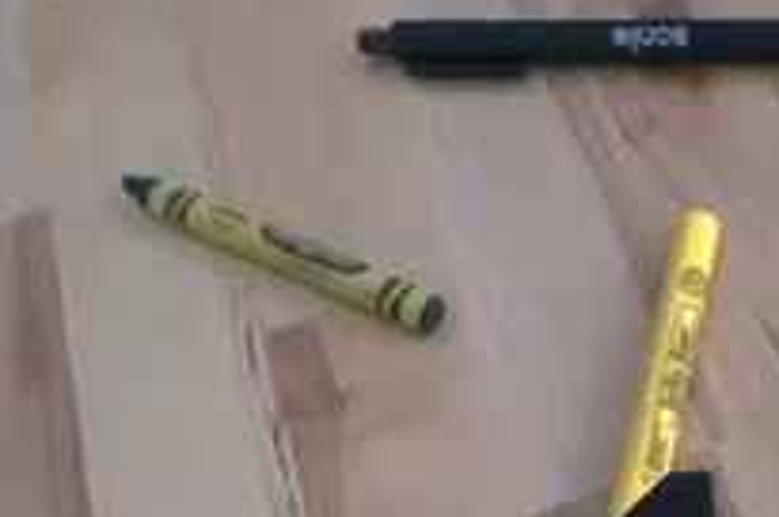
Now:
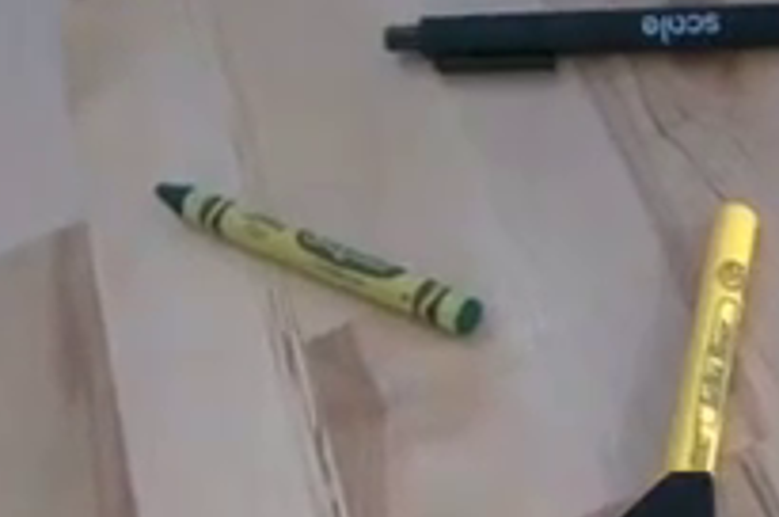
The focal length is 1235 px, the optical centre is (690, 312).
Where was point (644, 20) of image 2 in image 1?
[614, 32]
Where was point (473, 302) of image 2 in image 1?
[435, 300]
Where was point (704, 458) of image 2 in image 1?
[661, 458]
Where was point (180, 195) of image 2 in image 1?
[146, 187]
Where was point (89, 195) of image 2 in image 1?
[50, 185]
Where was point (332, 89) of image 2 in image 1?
[302, 88]
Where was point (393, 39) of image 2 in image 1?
[365, 42]
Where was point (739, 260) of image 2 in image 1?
[701, 267]
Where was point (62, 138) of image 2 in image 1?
[28, 128]
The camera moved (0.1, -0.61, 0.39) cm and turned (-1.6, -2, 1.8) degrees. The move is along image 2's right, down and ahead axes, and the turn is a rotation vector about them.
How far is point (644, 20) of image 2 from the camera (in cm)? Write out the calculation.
Same point in image 1: (614, 32)
Lens distortion: small
With the camera's turn undone = (614, 32) rotated by (1.6, 2, -1.8) degrees = (647, -2)
Parallax in y = -2 − 20 = -22 px
Pixels from centre = -2 − 312 = -314 px
Depth = (focal length × move down − pixels from centre × move ahead) / parallax = (1235 × (-0.61) − (-314) × 0.39) / (-22) = (-753.35 − (-122.46)) / (-22) = -630.89 / (-22) = 28.7 cm
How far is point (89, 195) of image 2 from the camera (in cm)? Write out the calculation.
Same point in image 1: (50, 185)
Lens distortion: small
With the camera's turn undone = (50, 185) rotated by (1.6, 2, -1.8) degrees = (98, 172)
Parallax in y = 172 − 195 = -23 px
Pixels from centre = 172 − 312 = -140 px
Depth = (focal length × move down − pixels from centre × move ahead) / parallax = (1235 × (-0.61) − (-140) × 0.39) / (-23) = (-753.35 − (-54.6)) / (-23) = -698.75 / (-23) = 30.4 cm
